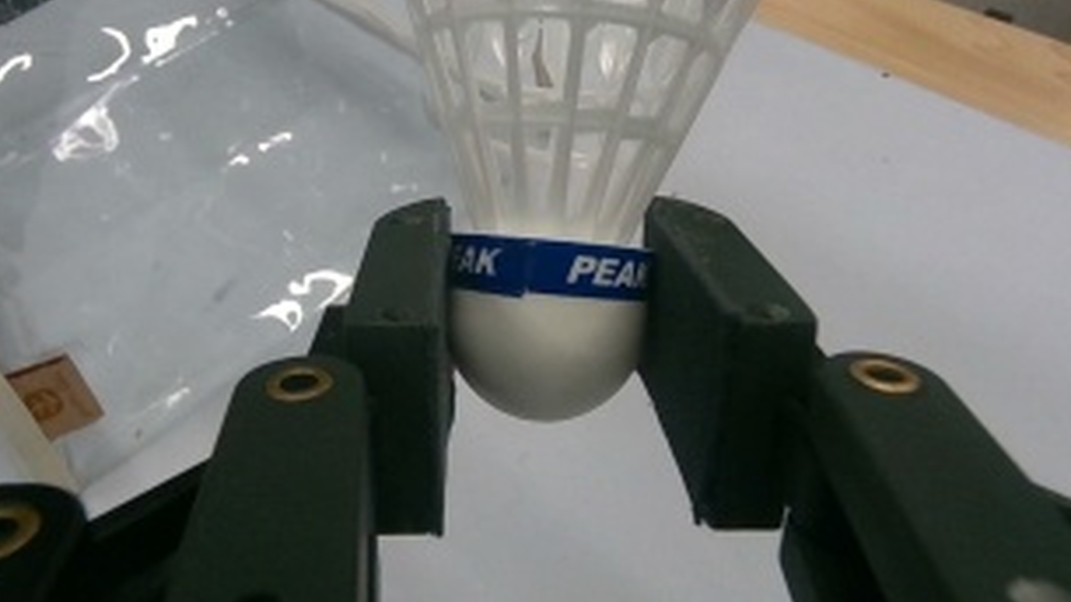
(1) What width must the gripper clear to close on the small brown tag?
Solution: 1.7 cm
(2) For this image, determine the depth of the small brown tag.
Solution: 22.8 cm
